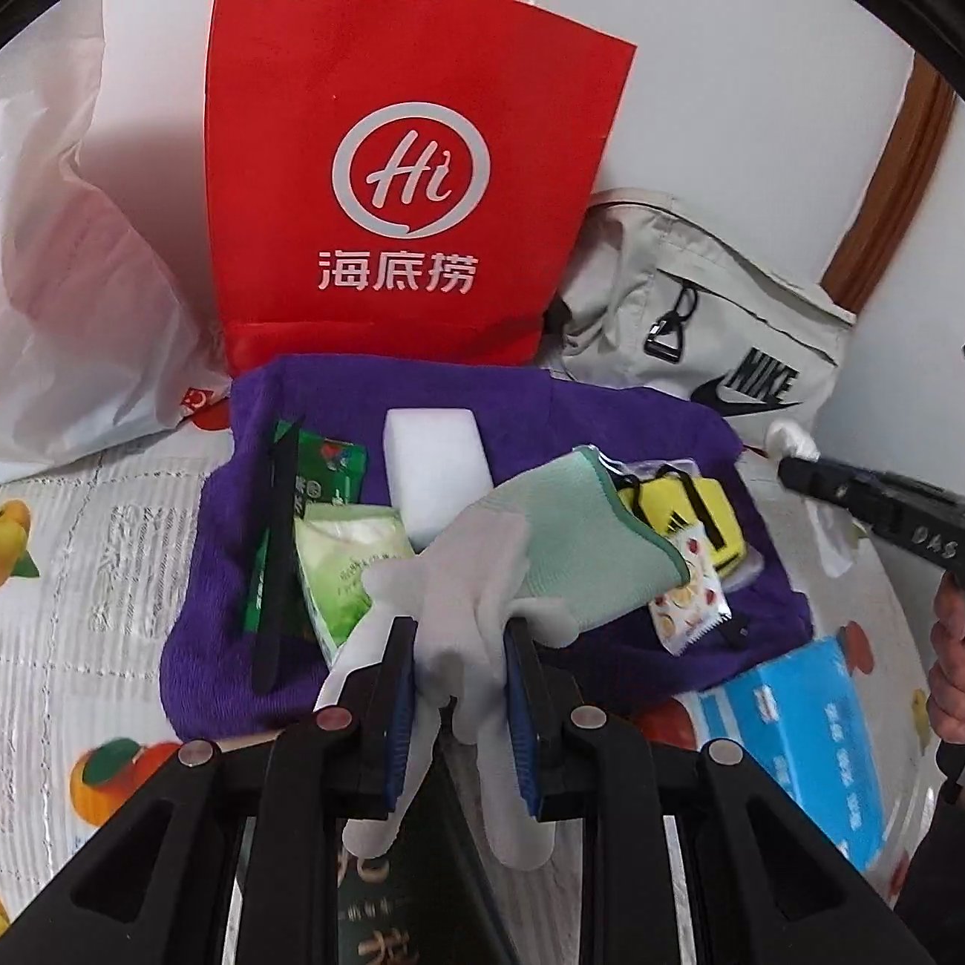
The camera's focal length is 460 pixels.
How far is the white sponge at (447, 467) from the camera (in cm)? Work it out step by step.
Actual span ≈ 5.4 cm
Edge pixels: (388, 484), (485, 457)
Span in pixels = sqrt((485 - 388)^2 + (484 - 457)^2) = 101 px
Depth = focal length * actual span / span in pixels = 460 * 5.4 / 101 = 24.6 cm
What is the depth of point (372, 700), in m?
0.081
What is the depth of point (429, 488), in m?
0.225
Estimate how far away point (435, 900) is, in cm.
10.3
